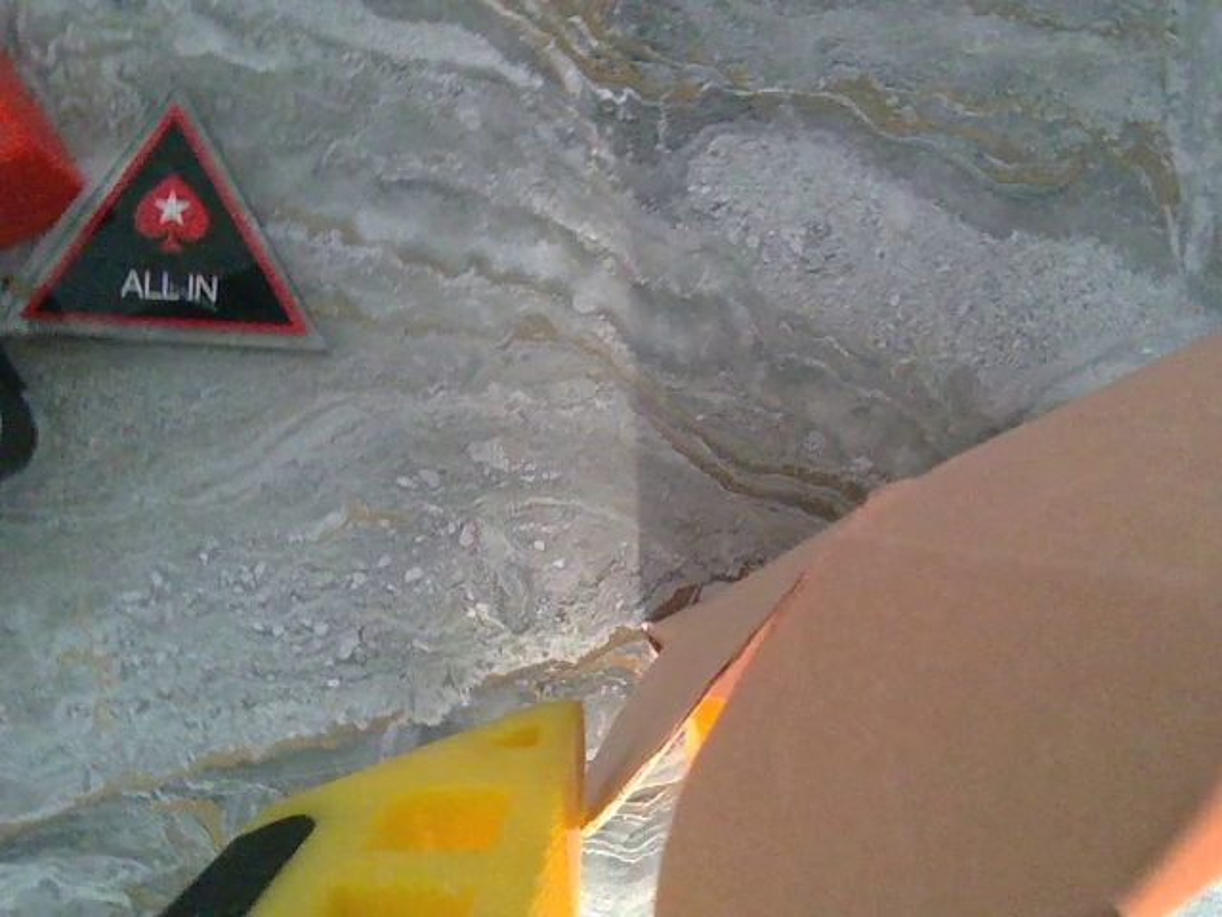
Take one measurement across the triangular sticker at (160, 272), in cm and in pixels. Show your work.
Actual size ≈ 4.9 cm
Edges: (55, 332), (255, 220)
Apparent size = √((255 − 55)² + (332 − 220)²) = 229 px
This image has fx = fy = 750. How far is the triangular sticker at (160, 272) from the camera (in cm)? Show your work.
Depth = focal length × actual size ÷ apparent size = 750 × 4.9 ÷ 229 = 16.0 cm
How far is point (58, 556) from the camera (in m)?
0.167
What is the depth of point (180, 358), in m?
0.174
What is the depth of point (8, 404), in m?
0.143
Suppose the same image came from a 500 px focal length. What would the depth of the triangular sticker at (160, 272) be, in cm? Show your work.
Depth = focal length × actual size ÷ apparent size = 500 × 4.9 ÷ 229 = 10.7 cm
